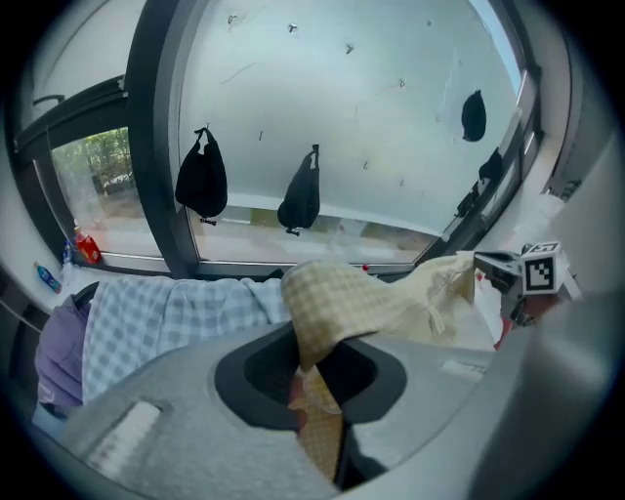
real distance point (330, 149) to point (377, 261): 86.0 centimetres
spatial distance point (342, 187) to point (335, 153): 12.7 centimetres
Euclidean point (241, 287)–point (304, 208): 35.4 centimetres
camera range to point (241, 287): 16.1 centimetres
